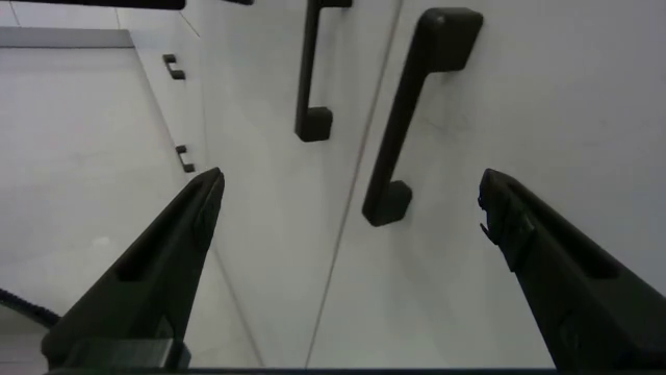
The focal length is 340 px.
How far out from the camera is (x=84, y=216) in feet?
2.913

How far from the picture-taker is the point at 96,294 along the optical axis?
6.9cm

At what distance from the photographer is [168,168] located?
1.073 m

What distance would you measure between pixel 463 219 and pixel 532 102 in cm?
5.4

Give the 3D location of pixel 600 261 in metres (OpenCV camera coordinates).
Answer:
(0.064, 0.018, 0.079)

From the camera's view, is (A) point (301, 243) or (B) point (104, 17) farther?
(B) point (104, 17)

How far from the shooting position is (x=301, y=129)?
8.53 inches

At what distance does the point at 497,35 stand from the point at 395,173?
7.9 centimetres

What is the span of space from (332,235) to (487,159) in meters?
0.143

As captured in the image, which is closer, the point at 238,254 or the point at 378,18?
the point at 378,18

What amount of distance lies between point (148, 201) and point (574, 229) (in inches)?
40.94

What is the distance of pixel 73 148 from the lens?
1102mm

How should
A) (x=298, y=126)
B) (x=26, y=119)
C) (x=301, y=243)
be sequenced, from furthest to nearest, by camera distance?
(x=26, y=119) > (x=301, y=243) > (x=298, y=126)

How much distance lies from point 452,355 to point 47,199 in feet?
3.681

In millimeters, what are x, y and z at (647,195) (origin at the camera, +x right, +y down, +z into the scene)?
(87, 2, 91)

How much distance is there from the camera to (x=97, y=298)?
0.223 ft

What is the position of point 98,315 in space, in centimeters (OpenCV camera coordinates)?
(-4.4, 2.5, 6.5)

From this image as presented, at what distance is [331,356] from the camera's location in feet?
1.009

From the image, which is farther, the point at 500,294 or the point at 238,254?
the point at 238,254

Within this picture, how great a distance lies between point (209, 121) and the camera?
53.9 centimetres

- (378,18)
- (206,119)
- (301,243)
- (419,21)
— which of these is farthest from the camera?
(206,119)

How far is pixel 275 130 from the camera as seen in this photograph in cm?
31.2

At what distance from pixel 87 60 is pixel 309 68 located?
1828 millimetres
